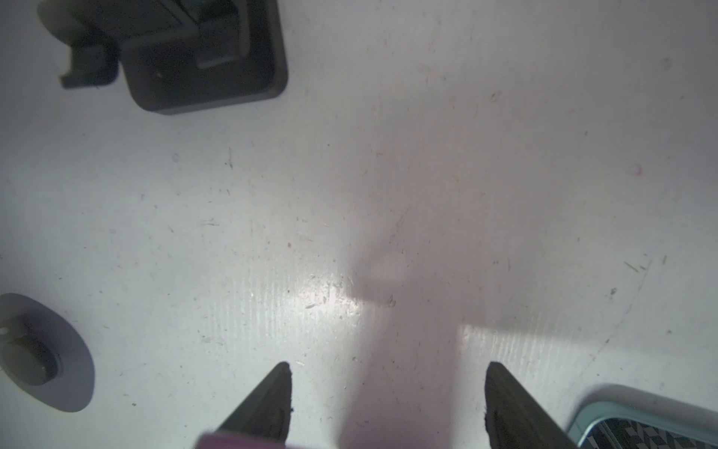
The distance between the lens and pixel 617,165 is 9.5 centimeters.
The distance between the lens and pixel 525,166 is 9.9 centimeters.
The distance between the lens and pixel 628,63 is 8.7 centimeters.
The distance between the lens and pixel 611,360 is 11.2 centimeters.
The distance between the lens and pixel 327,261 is 12.1 centimeters.
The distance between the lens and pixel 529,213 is 10.3 centimeters.
